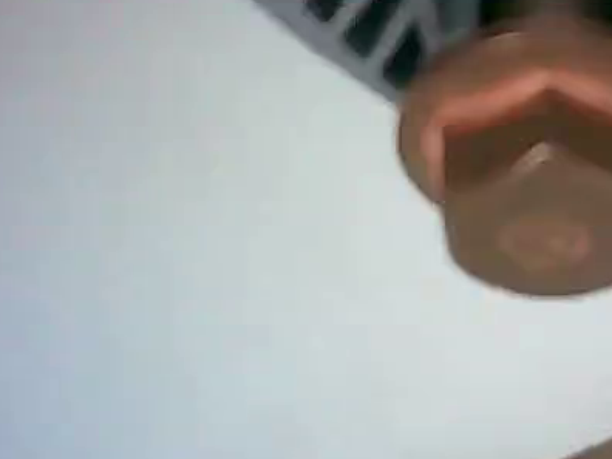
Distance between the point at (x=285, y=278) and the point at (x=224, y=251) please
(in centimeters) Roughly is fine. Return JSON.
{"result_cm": 2}
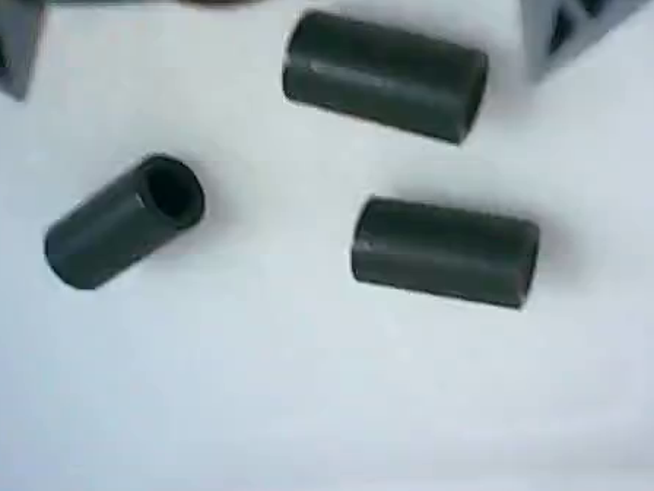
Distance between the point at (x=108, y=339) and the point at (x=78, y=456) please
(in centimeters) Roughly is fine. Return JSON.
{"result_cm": 4}
